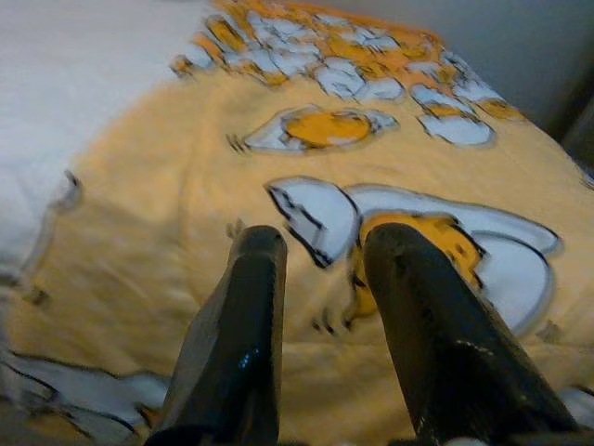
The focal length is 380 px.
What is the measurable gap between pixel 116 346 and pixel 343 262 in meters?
0.250

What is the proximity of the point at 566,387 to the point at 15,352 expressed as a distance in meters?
0.599

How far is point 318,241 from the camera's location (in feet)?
1.293

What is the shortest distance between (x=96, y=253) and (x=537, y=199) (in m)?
0.538

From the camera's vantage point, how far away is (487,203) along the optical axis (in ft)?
1.554

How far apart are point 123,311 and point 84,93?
1.264 feet

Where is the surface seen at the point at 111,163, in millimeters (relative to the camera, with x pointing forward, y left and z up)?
(374, 185, 56)

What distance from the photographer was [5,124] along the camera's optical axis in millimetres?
476

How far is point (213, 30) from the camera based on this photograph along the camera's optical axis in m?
0.774

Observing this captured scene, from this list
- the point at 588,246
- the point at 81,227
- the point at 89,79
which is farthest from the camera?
the point at 89,79

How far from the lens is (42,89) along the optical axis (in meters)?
0.559

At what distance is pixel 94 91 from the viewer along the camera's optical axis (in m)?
0.585

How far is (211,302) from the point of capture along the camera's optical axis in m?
0.071

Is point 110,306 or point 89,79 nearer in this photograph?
point 110,306

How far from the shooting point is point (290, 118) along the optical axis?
1.864 feet

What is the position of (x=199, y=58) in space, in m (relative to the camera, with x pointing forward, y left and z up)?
(0.644, 0.168, 0.280)

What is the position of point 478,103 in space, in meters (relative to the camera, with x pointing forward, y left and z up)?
(0.761, -0.374, 0.238)

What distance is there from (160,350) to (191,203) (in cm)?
15.8

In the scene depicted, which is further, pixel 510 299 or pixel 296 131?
pixel 296 131

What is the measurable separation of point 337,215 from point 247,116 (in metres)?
0.219

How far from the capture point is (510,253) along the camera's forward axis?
1.390 feet

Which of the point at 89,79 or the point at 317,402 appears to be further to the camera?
the point at 89,79

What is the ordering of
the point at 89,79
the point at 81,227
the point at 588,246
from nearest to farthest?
1. the point at 81,227
2. the point at 588,246
3. the point at 89,79
